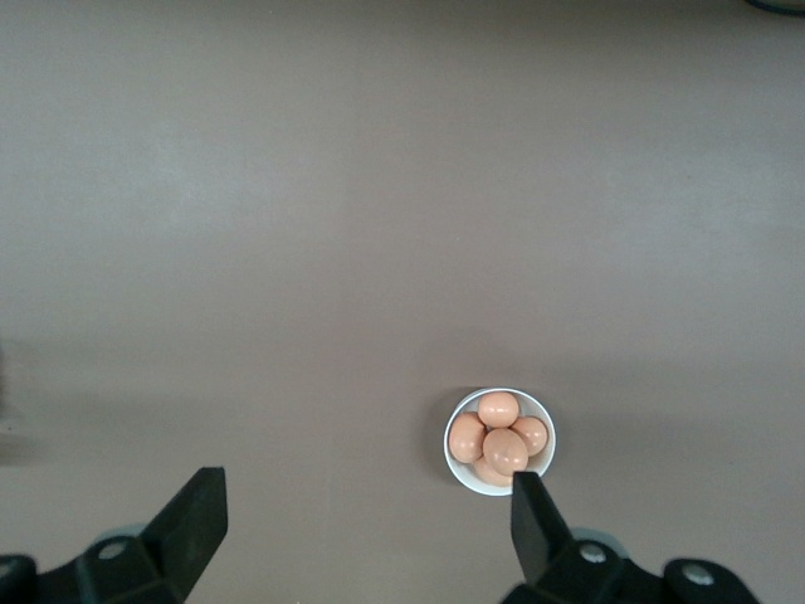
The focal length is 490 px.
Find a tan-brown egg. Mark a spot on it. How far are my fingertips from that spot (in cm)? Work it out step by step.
Where the fingertips would meet: pixel (373, 481), depth ≈ 16.4 cm
Tan-brown egg: pixel (530, 428), depth ≈ 51.5 cm
Ahead = object depth - fingertip depth = 51.5 - 16.4 = 35.1 cm
Right of the fingertips ≈ 14.3 cm
Down from the fingertips ≈ 7.2 cm
Distance = √(ahead² + right² + down²) = √(35.1² + 14.3² + 7.2²) = 38.6 cm
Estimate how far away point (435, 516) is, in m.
0.569
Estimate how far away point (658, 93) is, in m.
0.521
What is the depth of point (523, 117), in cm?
52.1
